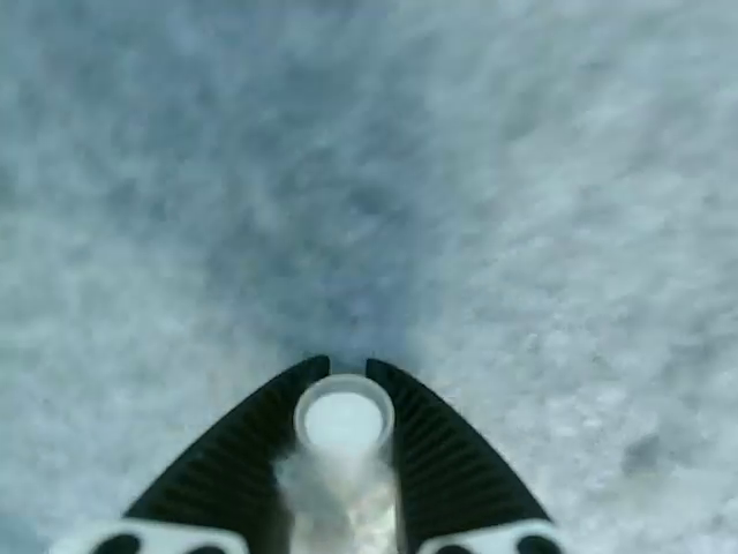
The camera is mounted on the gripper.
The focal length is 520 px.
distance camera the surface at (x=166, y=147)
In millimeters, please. 99 millimeters
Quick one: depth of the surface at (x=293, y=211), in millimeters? 102 millimeters
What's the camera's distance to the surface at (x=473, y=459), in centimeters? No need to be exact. 9 centimeters
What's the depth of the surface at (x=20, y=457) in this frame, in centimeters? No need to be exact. 17 centimeters
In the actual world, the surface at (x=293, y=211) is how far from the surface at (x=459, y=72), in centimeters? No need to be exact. 4 centimeters
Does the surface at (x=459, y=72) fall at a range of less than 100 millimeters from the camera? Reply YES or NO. YES
